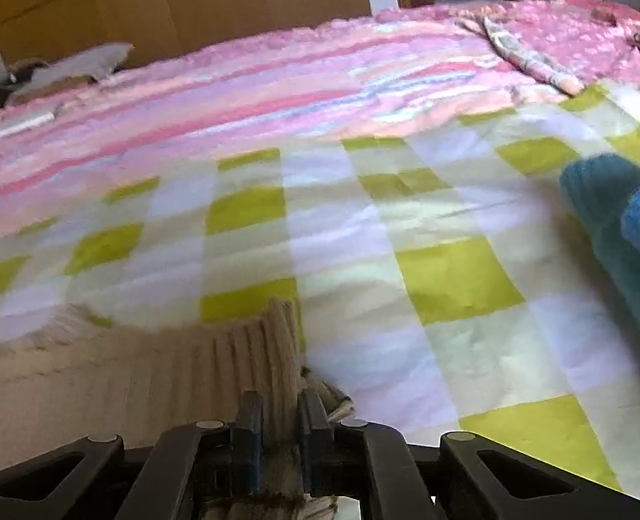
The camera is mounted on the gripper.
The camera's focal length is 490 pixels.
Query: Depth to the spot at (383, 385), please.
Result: About 205 mm from the camera.
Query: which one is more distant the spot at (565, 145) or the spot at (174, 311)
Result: I think the spot at (565, 145).
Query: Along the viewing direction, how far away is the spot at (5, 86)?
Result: Maybe 1243 mm.
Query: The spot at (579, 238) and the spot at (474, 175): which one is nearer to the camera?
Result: It looks like the spot at (579, 238) is nearer.
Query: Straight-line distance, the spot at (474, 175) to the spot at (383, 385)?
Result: About 189 mm apart.
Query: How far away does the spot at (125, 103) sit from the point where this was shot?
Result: It's about 779 mm away.
